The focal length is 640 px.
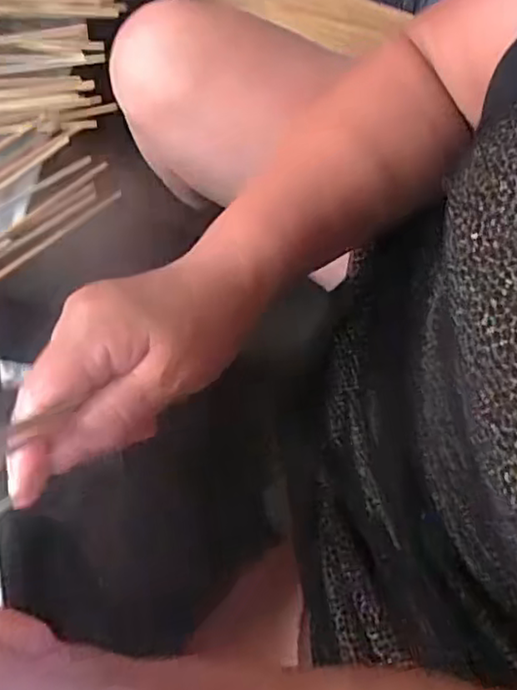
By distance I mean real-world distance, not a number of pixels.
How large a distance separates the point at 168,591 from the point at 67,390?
0.313 metres

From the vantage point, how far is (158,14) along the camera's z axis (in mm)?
397

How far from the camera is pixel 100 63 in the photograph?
0.560 m

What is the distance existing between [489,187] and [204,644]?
41.4 centimetres

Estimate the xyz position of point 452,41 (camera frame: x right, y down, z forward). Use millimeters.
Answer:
(113, -178, 347)

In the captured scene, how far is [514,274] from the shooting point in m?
0.253

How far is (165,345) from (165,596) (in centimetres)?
31.8

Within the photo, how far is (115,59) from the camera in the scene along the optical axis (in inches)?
16.65

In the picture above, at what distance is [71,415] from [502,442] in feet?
0.582

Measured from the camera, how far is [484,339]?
267 mm

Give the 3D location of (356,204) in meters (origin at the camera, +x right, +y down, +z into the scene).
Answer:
(0.054, -0.077, 0.339)

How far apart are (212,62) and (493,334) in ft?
0.823

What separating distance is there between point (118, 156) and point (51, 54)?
112 millimetres

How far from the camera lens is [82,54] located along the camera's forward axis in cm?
55.7

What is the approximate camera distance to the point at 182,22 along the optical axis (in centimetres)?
39.1

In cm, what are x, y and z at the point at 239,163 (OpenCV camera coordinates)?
(-1.2, -12.2, 41.6)

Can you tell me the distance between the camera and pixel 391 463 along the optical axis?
44.9 centimetres

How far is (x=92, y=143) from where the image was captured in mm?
551
